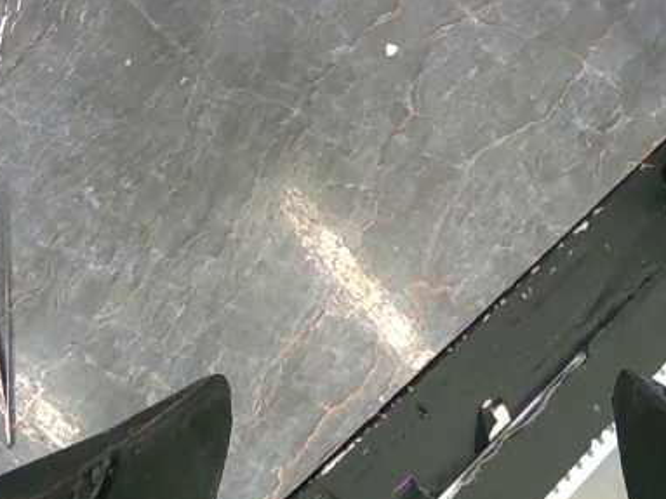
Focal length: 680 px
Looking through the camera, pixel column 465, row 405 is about 0.388 metres away.
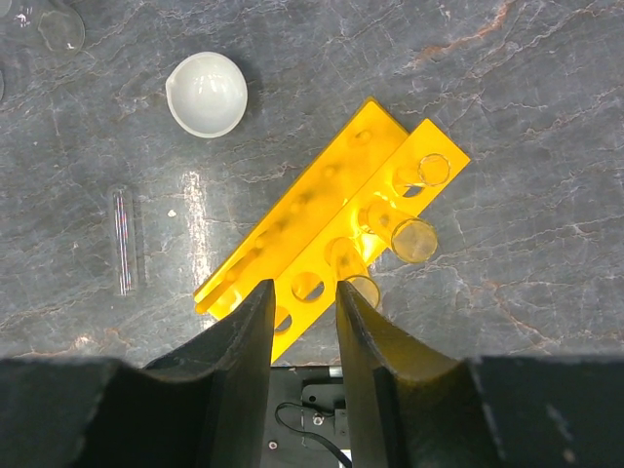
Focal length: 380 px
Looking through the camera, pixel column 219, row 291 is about 0.335 metres away.
